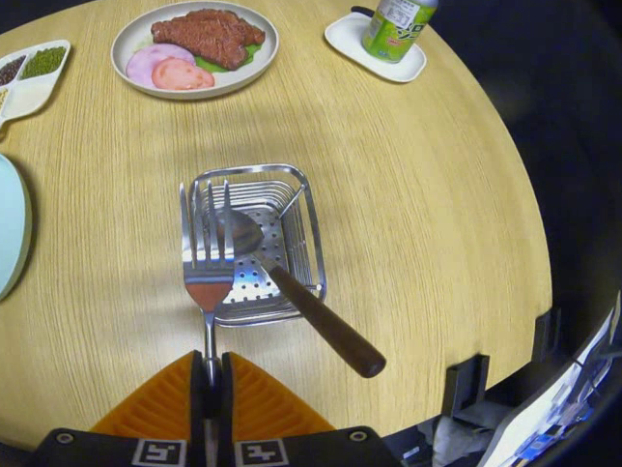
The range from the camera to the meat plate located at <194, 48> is 285 mm.
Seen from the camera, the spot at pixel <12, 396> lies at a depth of 186 mm.
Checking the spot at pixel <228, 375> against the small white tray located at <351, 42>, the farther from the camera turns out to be the small white tray located at <351, 42>.
